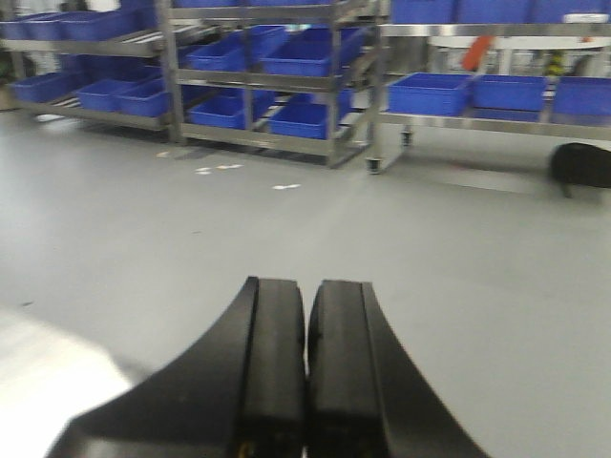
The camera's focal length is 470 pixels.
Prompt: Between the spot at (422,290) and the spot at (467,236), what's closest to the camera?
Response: The spot at (422,290)

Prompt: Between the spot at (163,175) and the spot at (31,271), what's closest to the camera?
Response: The spot at (31,271)

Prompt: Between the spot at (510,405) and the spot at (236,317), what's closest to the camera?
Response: The spot at (236,317)

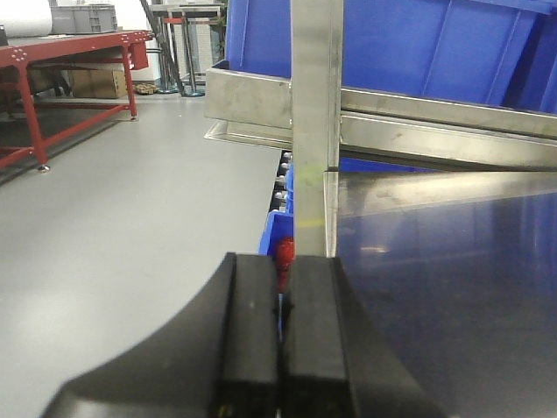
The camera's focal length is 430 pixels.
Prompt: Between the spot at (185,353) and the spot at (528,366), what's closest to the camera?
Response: The spot at (185,353)

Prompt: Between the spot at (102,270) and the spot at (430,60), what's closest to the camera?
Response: The spot at (430,60)

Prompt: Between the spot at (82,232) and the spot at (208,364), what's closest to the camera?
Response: The spot at (208,364)

